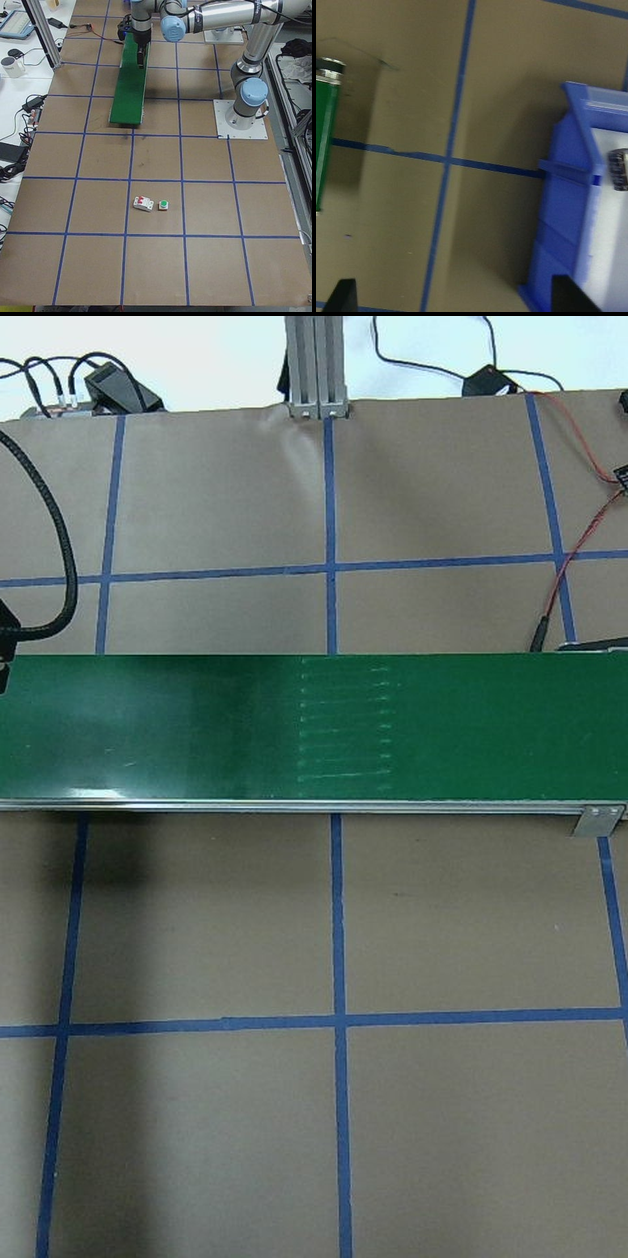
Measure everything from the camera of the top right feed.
What's the forward offset of the capacitor located at column 623, row 169 from the fingertips along the tool axis, in cm? Format: JSON
=> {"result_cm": 29.3}
Compute the up-down displacement of the capacitor located at column 623, row 169 from the gripper's pointing axis in the tool frame. Answer in cm. Format: JSON Positive means down.
=> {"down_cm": -2.6}
Would you need to slide right to line up with the capacitor located at column 623, row 169? Format: JSON
=> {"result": true}
